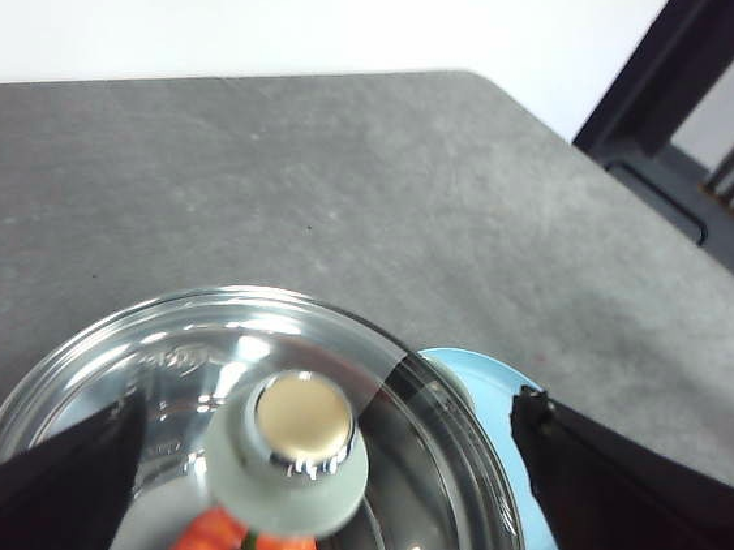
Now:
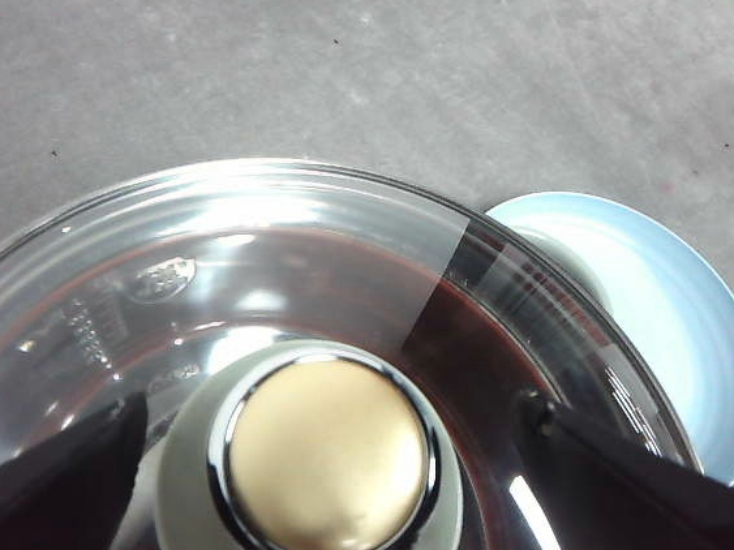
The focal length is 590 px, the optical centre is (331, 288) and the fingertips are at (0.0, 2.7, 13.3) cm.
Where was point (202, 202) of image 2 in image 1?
[222, 310]
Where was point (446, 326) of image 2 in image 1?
[382, 429]
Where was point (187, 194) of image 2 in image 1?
[212, 304]
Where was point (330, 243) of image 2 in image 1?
[302, 349]
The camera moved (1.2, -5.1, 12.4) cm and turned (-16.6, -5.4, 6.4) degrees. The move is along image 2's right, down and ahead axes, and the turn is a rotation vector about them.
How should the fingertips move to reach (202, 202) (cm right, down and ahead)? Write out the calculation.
Same point in image 1: (222, 310)
Lens distortion: small
Corrected for the turn = (222, 310) rotated by (16.6, 5.4, -6.4) degrees = (270, 146)
Shift in x = 270 - 202 = 68 px
Pixels from centre = 270 - 331 = -61 px
Depth = (focal length × move right - pixels from centre × move ahead) / shift = (590 × 1.2 - (-61) × 12.4) / 68 = (708 - (-756.4)) / 68 = 1464.4 / 68 = 21.5 cm
Right of the camera = (x - centre x) × depth / focal length = (202 - 331) × 21.5 / 590 = -4.7 cm
Down from the camera = (y - centre y) × depth / focal length = (202 - 288) × 21.5 / 590 = -3.1 cm
From the fingertips = (right, down, depth) - fingertips = (-4.7, -3.1, 21.5) - (0.0, 2.7, 13.3) = (-4.7, -5.8, 8.2) cm
If I closed now, would that point be between the fingertips? no
